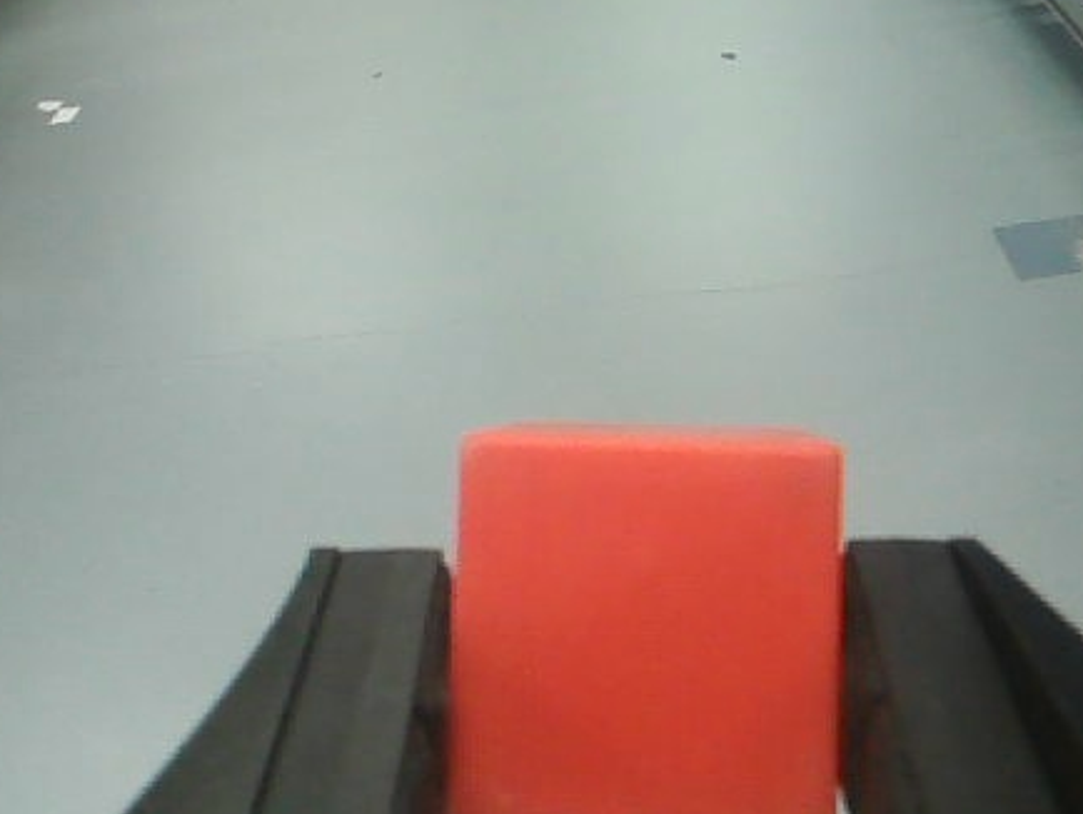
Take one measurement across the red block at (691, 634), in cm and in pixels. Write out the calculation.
Physical span ~ 3.5 cm
Edges: (452, 629), (839, 638)
Span in the image = sqrt((839 - 452)**2 + (638 - 629)**2) = 387 px
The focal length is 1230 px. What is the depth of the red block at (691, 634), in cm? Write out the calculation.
Depth = focal length * physical span / span in the image = 1230 * 3.5 / 387 = 11.1 cm
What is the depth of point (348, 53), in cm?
256.0
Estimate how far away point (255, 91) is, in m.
2.49
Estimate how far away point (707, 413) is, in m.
1.57
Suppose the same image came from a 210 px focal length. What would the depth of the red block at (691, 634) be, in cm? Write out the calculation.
Depth = focal length * physical span / span in the image = 210 * 3.5 / 387 = 1.9 cm
